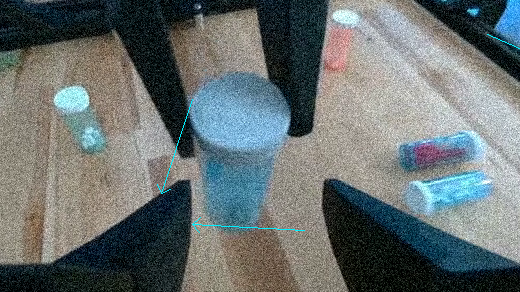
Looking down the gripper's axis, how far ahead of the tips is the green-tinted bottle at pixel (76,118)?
17.3 cm
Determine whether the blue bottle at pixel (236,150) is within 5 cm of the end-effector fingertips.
Yes
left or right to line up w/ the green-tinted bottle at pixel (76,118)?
Left
